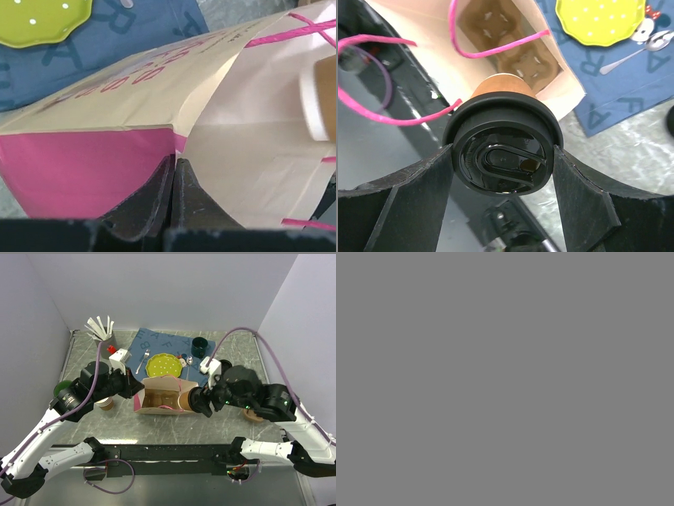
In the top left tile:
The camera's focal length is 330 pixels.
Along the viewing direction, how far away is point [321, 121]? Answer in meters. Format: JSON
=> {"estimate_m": 0.237}
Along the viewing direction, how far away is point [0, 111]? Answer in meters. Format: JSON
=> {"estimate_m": 0.408}
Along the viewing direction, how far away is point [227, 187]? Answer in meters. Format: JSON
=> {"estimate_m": 0.262}
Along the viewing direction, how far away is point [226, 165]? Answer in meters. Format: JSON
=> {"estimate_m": 0.284}
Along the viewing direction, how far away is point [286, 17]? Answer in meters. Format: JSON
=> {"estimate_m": 0.210}
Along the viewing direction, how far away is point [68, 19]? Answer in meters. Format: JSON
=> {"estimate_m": 0.451}
